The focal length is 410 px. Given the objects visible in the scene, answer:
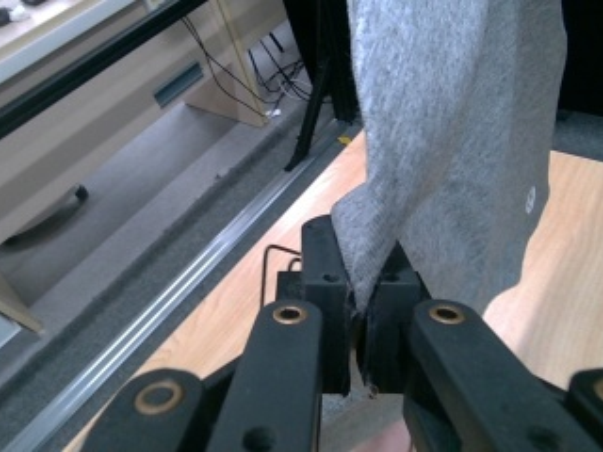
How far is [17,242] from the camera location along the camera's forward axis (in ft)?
5.488

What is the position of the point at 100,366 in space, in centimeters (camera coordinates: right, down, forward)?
(-59.0, 41.3, 119.3)

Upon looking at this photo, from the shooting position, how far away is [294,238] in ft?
1.833

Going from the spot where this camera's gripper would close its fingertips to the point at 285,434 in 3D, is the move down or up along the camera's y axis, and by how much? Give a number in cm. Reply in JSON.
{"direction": "down", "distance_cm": 1.7}

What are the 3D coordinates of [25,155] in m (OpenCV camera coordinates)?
(-0.777, -0.199, 1.140)

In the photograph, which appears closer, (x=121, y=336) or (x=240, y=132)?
(x=121, y=336)

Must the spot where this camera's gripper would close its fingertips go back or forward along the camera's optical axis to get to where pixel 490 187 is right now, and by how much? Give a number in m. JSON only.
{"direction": "forward", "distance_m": 0.044}

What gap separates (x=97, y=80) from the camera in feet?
3.970

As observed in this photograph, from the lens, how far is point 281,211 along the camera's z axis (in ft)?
4.674

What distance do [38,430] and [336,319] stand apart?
1.366m

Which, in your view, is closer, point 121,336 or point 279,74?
point 121,336

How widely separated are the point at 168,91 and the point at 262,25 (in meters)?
0.494

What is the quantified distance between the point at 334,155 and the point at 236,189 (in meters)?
0.392

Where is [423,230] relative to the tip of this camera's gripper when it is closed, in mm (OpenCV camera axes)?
(31, -6, 24)

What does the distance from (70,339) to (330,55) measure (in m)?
1.273

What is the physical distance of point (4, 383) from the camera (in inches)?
48.91

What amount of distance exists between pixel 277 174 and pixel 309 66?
1.462ft

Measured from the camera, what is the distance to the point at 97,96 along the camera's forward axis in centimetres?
122.9

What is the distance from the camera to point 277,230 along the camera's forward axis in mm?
573

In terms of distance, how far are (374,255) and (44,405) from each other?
140.7 centimetres

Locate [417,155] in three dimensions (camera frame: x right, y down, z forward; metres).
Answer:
(0.024, -0.015, 0.086)

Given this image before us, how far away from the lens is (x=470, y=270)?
17.0cm

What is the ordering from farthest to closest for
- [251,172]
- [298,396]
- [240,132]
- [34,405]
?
[240,132], [251,172], [34,405], [298,396]

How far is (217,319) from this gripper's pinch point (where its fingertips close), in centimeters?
42.1

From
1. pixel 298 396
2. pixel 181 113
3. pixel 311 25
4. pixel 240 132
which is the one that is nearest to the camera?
pixel 298 396

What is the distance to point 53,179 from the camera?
4.010 ft

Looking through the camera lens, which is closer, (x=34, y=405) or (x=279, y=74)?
(x=34, y=405)
